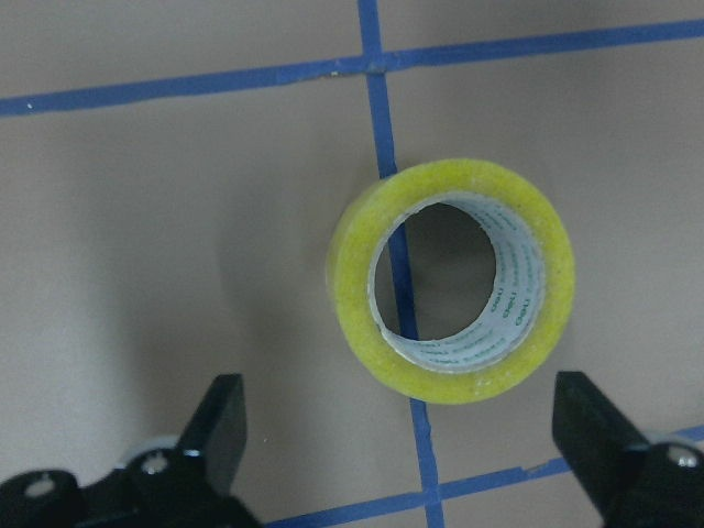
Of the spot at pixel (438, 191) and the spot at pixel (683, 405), the spot at pixel (683, 405) is lower.
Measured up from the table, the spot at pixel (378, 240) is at 1.9 inches.
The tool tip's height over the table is 4.5 inches.
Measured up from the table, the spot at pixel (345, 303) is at 1.9 inches.
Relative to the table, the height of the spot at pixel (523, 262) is 1.4 inches.
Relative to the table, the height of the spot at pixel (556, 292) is 1.9 inches.
